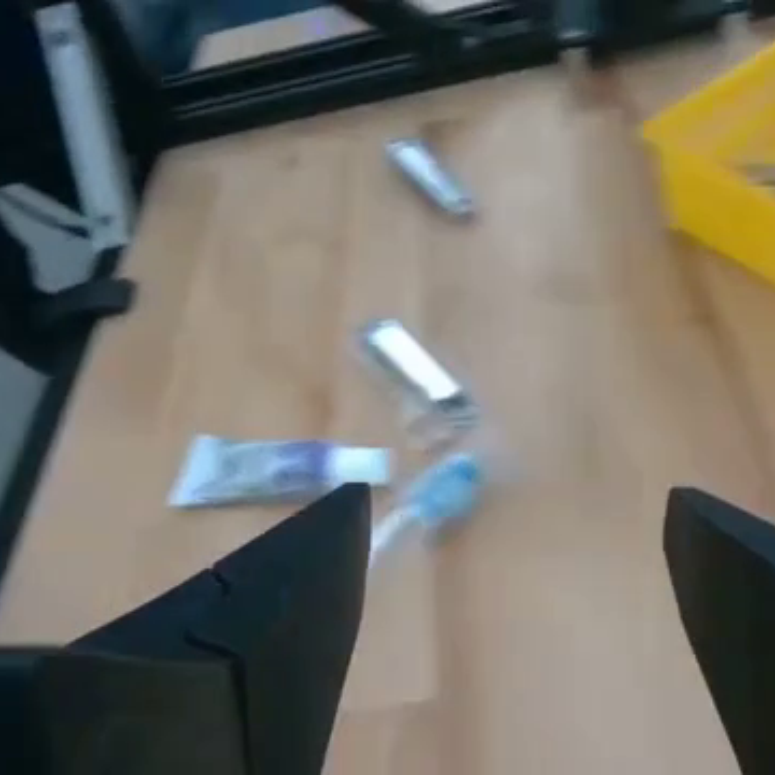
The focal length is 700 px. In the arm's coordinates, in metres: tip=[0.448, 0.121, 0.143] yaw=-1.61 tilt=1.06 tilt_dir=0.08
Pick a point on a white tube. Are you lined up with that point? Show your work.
White tube: pixel (278, 466)
Spot straight below the gripper: (598, 744)
Error right in the picture ≈ -0.119 m
Error up in the picture ≈ 0.106 m
Picture right, in the arm's axes = (cos(yaw), sin(yaw)) = (cos(-1.61), sin(-1.61)) = (-0.039, -0.999)
Picture up, in the arm's axes = (-sin(yaw), cos(yaw)) = (0.999, -0.039)
Move = error right × picture right + error up × picture up = -0.119 × (-0.039, -0.999) + 0.106 × (0.999, -0.039) = (0.111, 0.115) m
Target = tip + move = (0.448, 0.121) + (0.111, 0.115) = (0.559, 0.236) m
Distance to move = √(0.111² + 0.115²) = 0.160 m
Lined up (within 0.02 m)? 0.160 ≥ 0.02, so no
